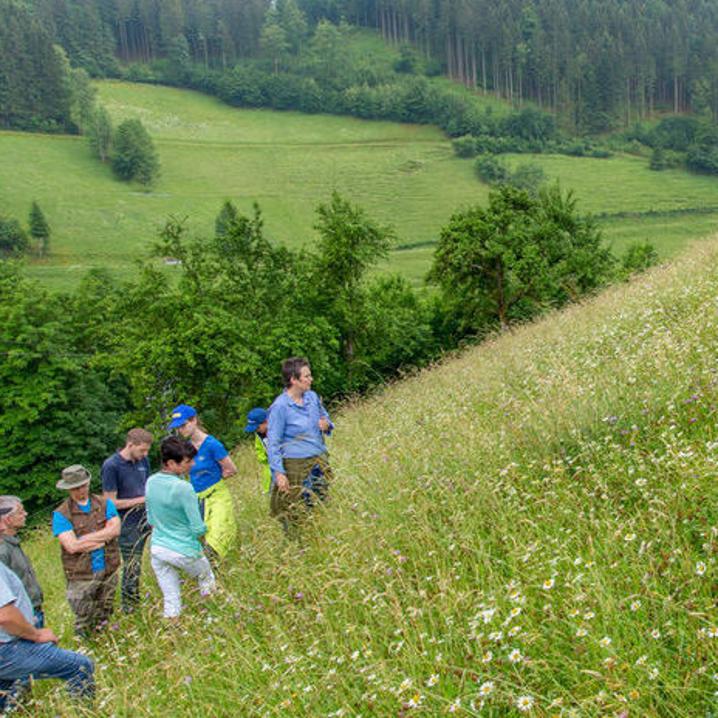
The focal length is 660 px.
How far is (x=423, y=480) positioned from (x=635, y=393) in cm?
182

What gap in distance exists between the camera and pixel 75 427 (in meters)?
34.3

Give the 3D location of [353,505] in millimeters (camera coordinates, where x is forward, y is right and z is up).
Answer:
(5458, -46, -1222)

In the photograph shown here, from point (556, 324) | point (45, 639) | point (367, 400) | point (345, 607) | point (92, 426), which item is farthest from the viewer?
point (92, 426)

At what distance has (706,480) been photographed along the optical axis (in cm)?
365

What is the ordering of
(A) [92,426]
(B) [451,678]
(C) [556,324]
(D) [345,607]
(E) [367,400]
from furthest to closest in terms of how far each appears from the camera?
(A) [92,426] → (E) [367,400] → (C) [556,324] → (D) [345,607] → (B) [451,678]

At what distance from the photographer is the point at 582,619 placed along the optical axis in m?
3.05

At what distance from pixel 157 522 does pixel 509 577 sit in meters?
3.37

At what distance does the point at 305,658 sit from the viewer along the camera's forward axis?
11.8ft

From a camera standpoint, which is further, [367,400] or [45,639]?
[367,400]

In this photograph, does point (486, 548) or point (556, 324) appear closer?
point (486, 548)

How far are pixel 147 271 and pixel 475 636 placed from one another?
30397 mm

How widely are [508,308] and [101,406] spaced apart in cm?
2362

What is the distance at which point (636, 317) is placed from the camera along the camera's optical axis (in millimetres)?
8852

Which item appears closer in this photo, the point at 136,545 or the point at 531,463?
the point at 531,463

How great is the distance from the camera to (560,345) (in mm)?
9152

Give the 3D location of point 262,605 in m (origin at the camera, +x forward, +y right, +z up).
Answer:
(4.61, -0.69, -1.76)

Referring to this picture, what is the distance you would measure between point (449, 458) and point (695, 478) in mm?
2278

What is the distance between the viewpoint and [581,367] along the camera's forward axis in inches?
279

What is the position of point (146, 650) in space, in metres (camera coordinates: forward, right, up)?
(5.14, -1.70, -2.33)

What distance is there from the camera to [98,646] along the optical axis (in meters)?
6.11

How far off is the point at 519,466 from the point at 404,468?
121 centimetres

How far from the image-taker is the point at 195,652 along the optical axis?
14.6ft
